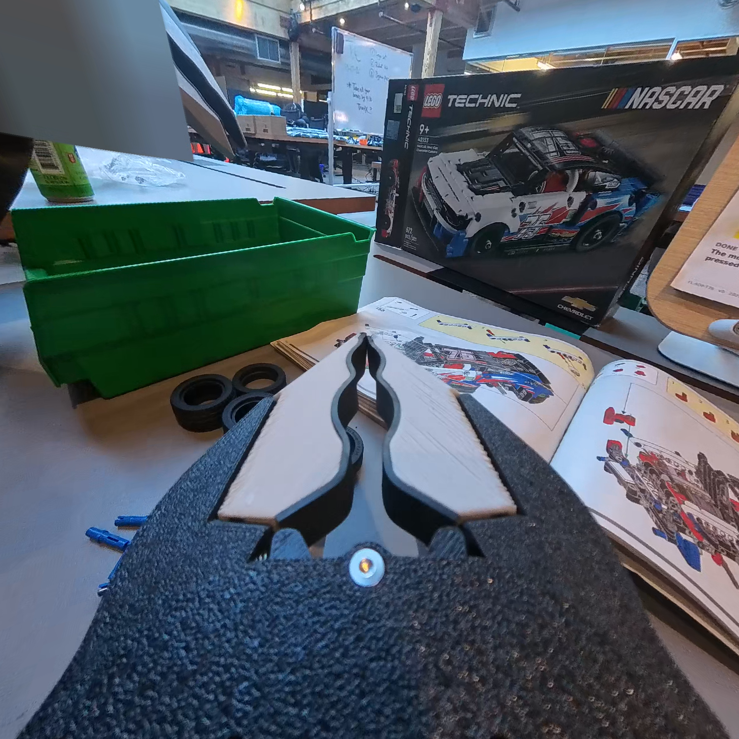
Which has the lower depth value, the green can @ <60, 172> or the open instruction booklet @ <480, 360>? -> The open instruction booklet
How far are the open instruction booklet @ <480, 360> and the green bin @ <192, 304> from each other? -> About 25.1 cm
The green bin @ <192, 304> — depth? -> About 24.9 cm
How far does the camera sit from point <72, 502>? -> About 18.0 cm
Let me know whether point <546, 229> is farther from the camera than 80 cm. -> No
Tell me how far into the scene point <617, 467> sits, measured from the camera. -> About 18.4 cm
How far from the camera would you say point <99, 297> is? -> About 20.3 cm
